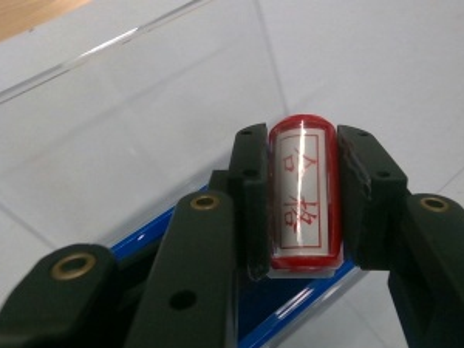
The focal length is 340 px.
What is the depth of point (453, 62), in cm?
24.2
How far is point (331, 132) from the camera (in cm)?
10.9
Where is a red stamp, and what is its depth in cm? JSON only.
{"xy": [302, 198], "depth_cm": 10.1}
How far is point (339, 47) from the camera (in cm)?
25.1
